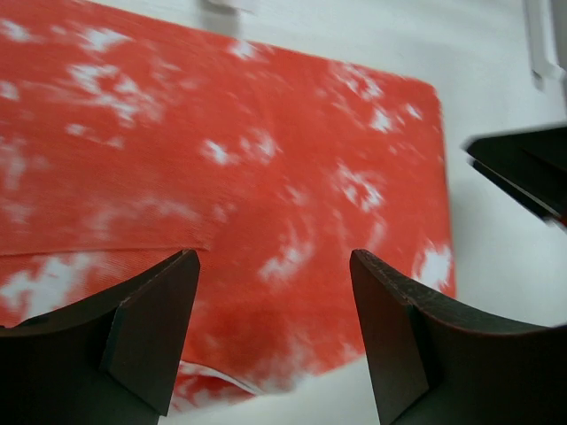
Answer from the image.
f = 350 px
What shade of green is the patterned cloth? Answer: The patterned cloth isn't green; it is red with white patches.
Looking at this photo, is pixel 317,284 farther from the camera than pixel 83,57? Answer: yep
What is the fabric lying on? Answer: The fabric is lying on a pale, whitish surface.
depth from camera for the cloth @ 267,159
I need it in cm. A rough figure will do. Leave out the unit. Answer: 21
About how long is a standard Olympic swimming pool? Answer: A standard Olympic swimming pool is 50 metres long.
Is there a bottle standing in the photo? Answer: No, there isn't.
